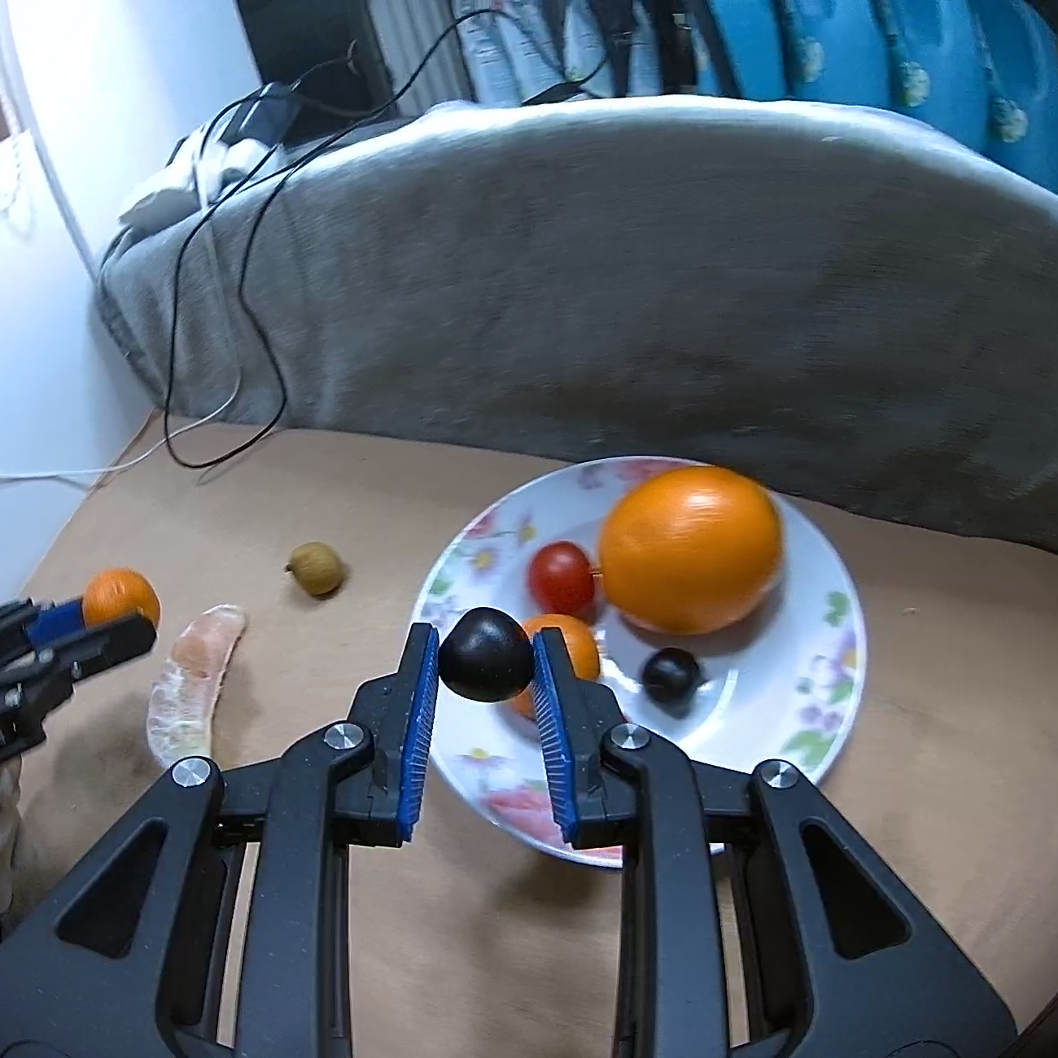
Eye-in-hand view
Suppose the red tomato at (562, 577) and the dark round fruit at (485, 653) were aligned directly in front of the lens, one behind the other. Which would be hidden, the dark round fruit at (485, 653) or the red tomato at (562, 577)?
Answer:
The red tomato.
Suppose the peeled citrus segment is pushed on its right side, camera view. Does it slide toward the red tomato at (562, 577)?
Answer:
No.
A rangefinder aimed at the brown longan accidentally measured the dark round fruit at (485, 653) instead. Is the resulting reading for the brown longan too high or too low?
Answer:
Too low.
If objects are stored in an array ordered by image column, with index 0 at the left, which gets index 0: the peeled citrus segment or the dark round fruit at (485, 653)?
Answer:
The peeled citrus segment.
Would the floral plate at (815, 692) be left of centre in a horizontally flipped copy of this image?
Answer:
Yes.
From the viewpoint of someone looking out from the camera, is the brown longan on their left or right?
Answer:
Left.
